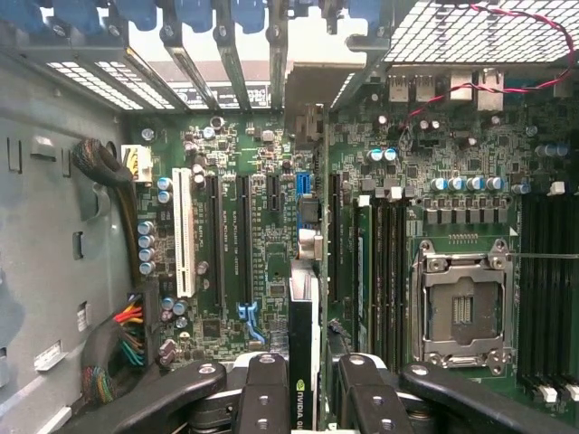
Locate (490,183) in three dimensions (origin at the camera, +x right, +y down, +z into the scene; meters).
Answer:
(0.142, -0.027, 0.248)

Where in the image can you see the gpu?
(303, 316)

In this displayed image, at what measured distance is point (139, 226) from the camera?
238mm

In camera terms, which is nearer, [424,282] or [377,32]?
[377,32]

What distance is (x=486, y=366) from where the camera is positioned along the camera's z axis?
0.863 feet

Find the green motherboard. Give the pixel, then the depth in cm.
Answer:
[245, 163], 24.7 cm

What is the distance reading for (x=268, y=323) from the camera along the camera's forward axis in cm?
25.4

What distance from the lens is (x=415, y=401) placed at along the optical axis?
3.68 inches

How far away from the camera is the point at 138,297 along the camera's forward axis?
22.6 centimetres

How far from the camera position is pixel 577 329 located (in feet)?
0.861

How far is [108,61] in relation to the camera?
0.146 meters

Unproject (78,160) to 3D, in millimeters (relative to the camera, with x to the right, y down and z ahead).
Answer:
(-107, -31, 179)

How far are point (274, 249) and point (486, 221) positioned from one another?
15.1cm

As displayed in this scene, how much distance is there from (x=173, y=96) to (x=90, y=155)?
0.058 meters

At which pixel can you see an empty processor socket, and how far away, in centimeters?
(461, 308), 25.8 centimeters

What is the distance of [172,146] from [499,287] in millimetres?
255

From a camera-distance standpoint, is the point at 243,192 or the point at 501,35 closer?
the point at 501,35

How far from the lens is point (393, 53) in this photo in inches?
7.71

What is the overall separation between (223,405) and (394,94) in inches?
8.26

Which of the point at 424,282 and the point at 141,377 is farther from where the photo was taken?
the point at 424,282
